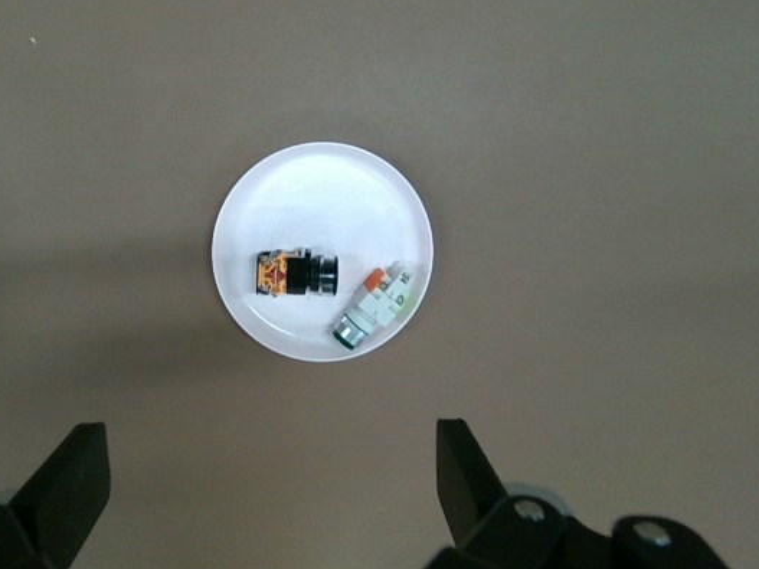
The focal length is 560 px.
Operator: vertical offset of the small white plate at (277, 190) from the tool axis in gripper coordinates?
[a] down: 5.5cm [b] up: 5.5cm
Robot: b
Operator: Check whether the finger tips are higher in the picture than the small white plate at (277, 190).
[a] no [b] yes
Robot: a
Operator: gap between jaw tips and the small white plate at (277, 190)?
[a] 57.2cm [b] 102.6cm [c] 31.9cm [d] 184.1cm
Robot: c
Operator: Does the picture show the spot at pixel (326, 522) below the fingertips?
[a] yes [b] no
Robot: a
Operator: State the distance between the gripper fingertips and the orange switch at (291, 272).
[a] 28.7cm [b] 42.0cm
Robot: a
